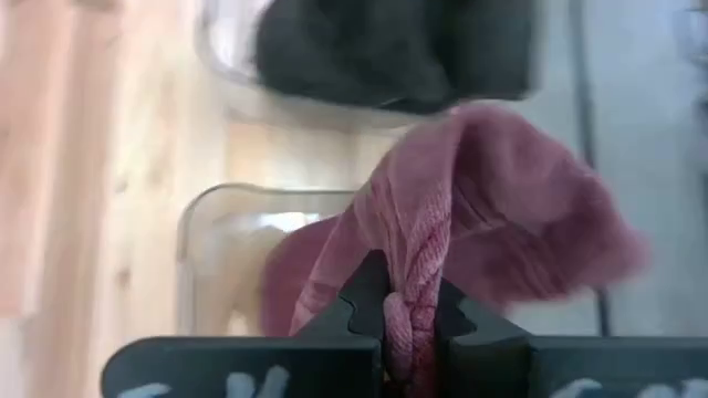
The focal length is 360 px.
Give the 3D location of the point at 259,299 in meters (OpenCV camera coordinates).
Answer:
(-0.088, 0.090, 0.329)

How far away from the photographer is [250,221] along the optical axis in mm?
336

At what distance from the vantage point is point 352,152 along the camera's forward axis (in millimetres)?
381

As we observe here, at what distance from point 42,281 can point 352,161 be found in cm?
28.1

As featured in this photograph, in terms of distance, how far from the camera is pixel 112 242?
29.5 centimetres

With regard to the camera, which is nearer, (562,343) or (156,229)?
(562,343)

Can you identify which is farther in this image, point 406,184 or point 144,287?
point 144,287

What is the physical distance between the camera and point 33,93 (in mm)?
288

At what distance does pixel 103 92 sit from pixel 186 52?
7.9 cm

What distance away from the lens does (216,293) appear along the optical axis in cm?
31.8

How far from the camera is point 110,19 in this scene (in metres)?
0.32

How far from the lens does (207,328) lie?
0.31m

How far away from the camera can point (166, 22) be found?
0.33 metres

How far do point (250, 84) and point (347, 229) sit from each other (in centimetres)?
27.4

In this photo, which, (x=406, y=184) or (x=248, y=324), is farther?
(x=248, y=324)

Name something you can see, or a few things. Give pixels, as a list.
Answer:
- pink knit hat (486, 231)

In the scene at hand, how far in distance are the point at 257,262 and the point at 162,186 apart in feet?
0.35

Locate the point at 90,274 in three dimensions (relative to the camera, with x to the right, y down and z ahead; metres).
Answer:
(-0.214, 0.059, 0.287)
